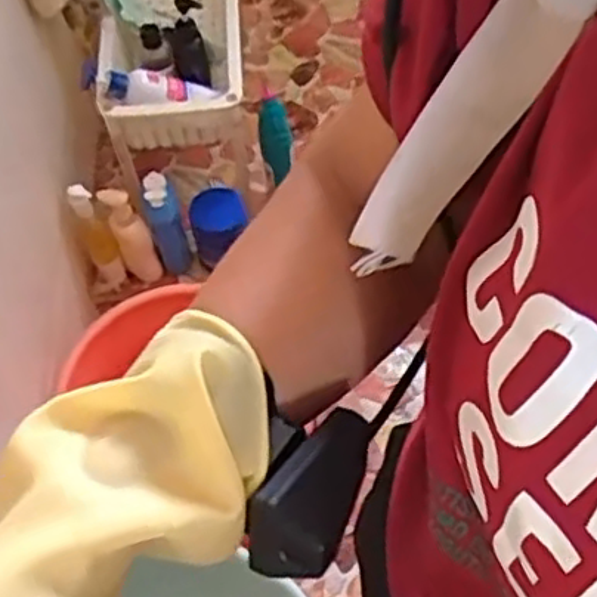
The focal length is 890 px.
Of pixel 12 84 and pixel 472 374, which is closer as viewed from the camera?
pixel 472 374

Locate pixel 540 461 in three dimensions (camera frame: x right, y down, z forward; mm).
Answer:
(66, 45, 240)

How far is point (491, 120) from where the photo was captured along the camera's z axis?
0.887 feet

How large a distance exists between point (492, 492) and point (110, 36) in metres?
1.359

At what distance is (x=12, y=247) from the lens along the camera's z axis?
4.713ft

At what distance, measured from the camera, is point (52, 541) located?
0.261m

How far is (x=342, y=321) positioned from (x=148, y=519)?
0.118 metres

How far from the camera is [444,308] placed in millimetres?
281

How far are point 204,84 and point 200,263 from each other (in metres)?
0.297

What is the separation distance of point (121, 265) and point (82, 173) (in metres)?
0.201

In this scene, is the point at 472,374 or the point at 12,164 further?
the point at 12,164

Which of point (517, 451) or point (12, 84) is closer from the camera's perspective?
point (517, 451)

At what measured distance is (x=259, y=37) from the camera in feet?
6.346

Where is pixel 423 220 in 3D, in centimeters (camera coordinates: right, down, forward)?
(4.3, -2.7, 30.9)

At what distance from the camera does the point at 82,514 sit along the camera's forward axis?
27.1cm

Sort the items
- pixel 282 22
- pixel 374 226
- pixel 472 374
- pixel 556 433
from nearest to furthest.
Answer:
pixel 556 433 → pixel 472 374 → pixel 374 226 → pixel 282 22

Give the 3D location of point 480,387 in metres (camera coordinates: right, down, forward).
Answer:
(0.053, 0.026, 0.257)

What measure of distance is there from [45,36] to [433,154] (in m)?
1.289

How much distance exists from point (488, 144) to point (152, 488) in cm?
15.3

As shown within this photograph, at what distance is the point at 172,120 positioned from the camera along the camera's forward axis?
136.9cm

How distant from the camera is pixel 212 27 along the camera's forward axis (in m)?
1.659

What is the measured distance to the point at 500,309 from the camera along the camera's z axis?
25.2cm

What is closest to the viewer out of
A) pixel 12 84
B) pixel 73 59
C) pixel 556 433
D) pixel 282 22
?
pixel 556 433
